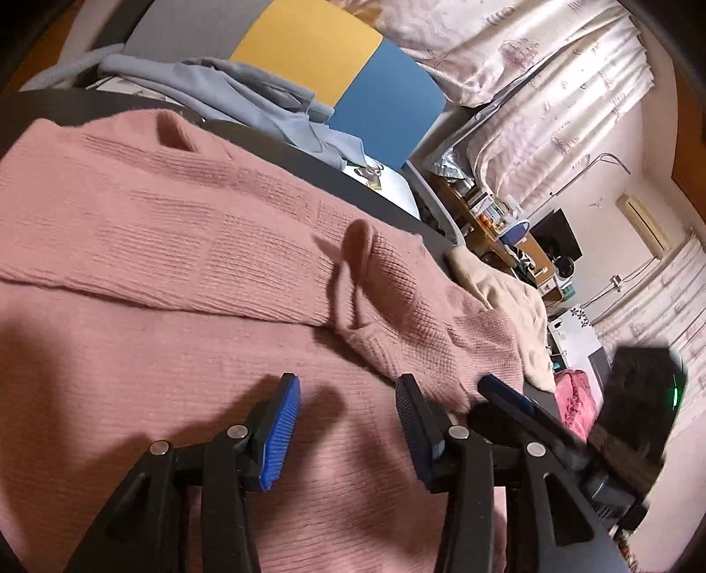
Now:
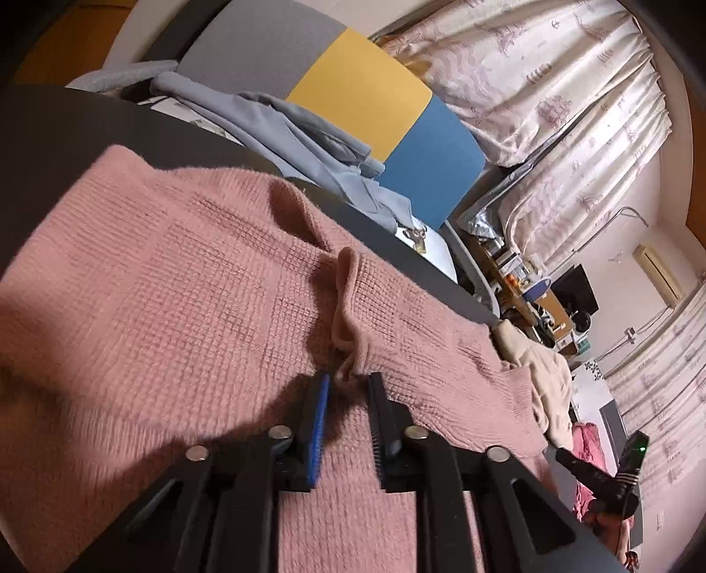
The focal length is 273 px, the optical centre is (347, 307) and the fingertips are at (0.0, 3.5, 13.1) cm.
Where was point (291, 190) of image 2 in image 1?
[170, 116]
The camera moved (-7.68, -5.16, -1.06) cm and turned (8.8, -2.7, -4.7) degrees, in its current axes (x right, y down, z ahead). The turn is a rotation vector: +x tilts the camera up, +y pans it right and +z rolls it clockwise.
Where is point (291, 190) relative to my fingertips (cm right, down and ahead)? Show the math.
Match in image 1: (170, 116)
Lens distortion: too large to triangulate
Estimated depth: about 18.7 cm
Right of the camera: about -4.2 cm
Down from the camera: about -8.8 cm
From the fingertips = (right, down, depth) - fingertips = (-4.2, -8.8, 18.7) - (0.0, 3.5, 13.1) = (-4.2, -12.3, 5.6) cm
Between the fingers? no
